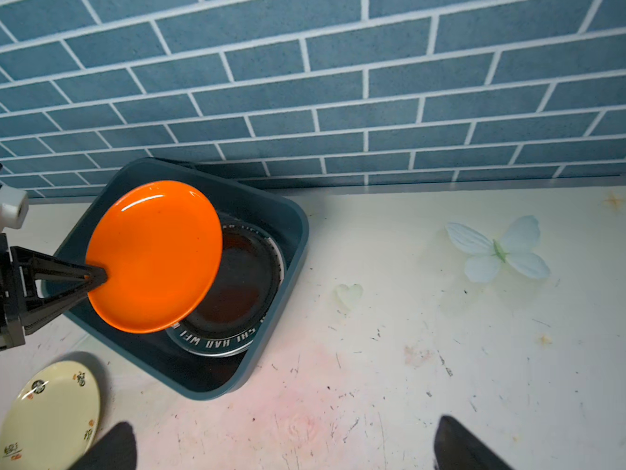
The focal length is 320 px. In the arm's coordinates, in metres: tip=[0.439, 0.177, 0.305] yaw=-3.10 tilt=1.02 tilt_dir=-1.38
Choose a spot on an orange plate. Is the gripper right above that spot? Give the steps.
Orange plate: at (155, 244)
Going straight down, the gripper lands at: (342, 450)
Error right in the picture ≈ -0.175 m
Error up in the picture ≈ 0.178 m
Picture right, in the arm's axes = (cos(yaw), sin(yaw)) = (cos(-3.10), sin(-3.10)) = (-0.999, -0.042)
Picture up, in the arm's axes = (-sin(yaw), cos(yaw)) = (0.042, -0.999)
Move = error right × picture right + error up × picture up = -0.175 × (-0.999, -0.042) + 0.178 × (0.042, -0.999) = (0.182, -0.170) m
New position = tip + move = (0.439, 0.177) + (0.182, -0.170) = (0.621, 0.007) m
Distance to move = √(0.182² + (-0.170)²) = 0.249 m
Lined up (within 0.02 m)? 0.249 ≥ 0.02, so no
